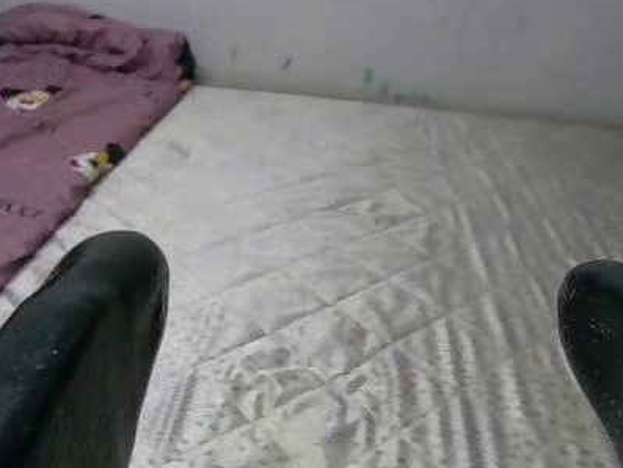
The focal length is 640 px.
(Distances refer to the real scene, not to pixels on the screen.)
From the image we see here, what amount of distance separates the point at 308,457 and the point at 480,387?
0.672 feet

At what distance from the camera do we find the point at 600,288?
0.299 feet

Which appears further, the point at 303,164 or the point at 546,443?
the point at 303,164

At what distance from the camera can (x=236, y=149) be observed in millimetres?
1142

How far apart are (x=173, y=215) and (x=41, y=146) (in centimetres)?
28.1

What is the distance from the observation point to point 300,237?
890mm

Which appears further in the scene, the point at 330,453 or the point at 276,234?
the point at 276,234

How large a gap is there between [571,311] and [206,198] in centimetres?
89.9

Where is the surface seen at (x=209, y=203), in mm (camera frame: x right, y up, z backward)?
(-152, 46, -959)

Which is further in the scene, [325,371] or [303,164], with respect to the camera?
[303,164]

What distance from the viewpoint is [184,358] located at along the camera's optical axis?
0.664m

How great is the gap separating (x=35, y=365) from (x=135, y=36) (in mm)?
1376

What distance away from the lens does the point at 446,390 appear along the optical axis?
64.6 centimetres

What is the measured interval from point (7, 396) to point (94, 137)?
42.52 inches

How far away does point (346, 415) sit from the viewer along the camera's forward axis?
607 millimetres

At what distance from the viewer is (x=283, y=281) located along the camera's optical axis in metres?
0.795

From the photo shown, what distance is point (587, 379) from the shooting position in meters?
0.095

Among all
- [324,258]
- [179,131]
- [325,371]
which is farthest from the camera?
[179,131]

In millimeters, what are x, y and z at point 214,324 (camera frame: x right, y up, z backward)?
(-108, -101, -716)

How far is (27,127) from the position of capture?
108.0 cm

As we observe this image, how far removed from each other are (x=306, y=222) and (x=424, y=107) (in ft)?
2.102

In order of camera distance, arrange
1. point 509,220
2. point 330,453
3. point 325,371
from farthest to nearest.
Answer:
point 509,220
point 325,371
point 330,453

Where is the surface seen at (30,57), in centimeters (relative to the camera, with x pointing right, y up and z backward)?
(-58.0, 36.5, -133.3)
